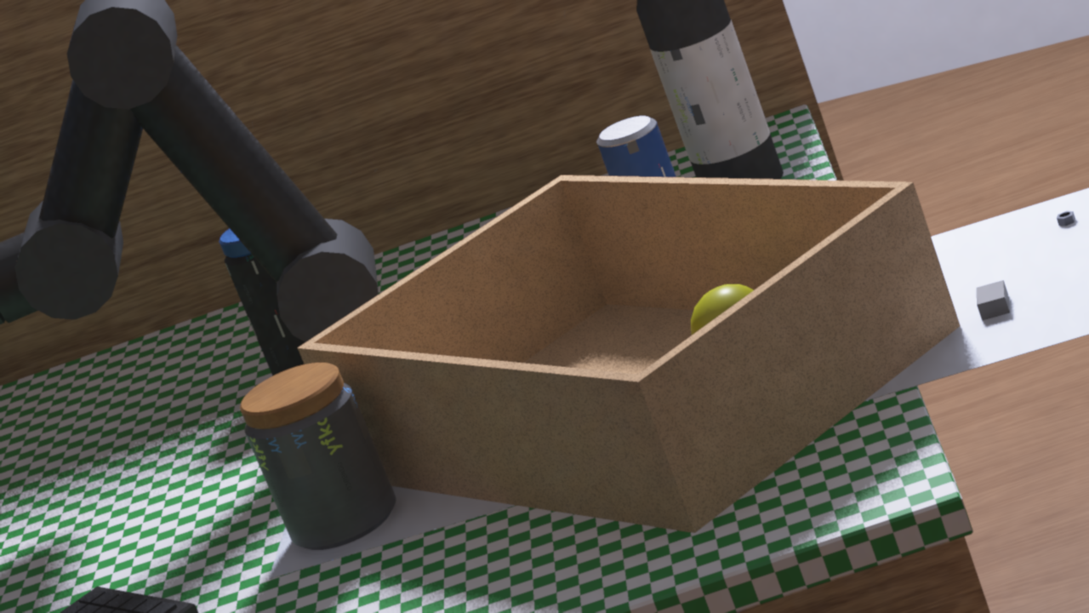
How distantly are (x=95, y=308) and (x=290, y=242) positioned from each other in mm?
175

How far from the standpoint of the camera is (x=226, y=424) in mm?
2561

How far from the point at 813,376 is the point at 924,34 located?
2.666 metres

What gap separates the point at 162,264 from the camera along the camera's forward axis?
2.844 meters

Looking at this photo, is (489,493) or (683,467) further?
(489,493)

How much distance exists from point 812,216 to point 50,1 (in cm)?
86.4

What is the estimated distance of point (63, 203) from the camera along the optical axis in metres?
2.422

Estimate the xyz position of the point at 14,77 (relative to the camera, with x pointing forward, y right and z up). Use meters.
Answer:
(2.776, -0.499, 0.215)

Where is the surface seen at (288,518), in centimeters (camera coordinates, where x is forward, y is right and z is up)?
(223.1, -19.4, -16.0)

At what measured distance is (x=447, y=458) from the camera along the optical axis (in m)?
2.223

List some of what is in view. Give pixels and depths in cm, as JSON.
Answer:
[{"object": "jar", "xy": [317, 456], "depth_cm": 219.8}]

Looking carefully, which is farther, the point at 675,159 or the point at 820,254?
the point at 675,159

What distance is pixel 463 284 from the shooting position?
239.3 centimetres

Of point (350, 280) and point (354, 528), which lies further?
point (350, 280)

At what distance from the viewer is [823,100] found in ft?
15.695

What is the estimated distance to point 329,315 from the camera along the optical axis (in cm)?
242.9

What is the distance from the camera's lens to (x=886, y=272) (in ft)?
7.040

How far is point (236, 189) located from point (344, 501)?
1.057 ft
